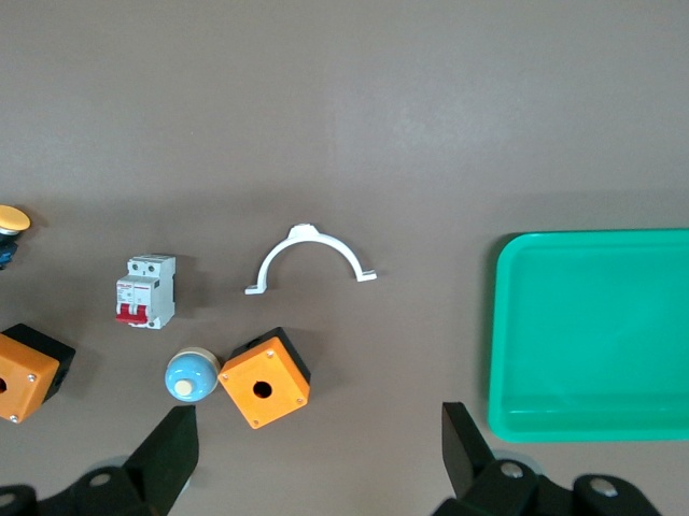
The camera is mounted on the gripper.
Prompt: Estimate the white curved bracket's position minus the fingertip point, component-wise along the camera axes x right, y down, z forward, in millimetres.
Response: (-38, -91, 302)

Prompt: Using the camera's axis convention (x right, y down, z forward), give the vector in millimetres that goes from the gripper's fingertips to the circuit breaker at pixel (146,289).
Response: (-197, -29, 266)

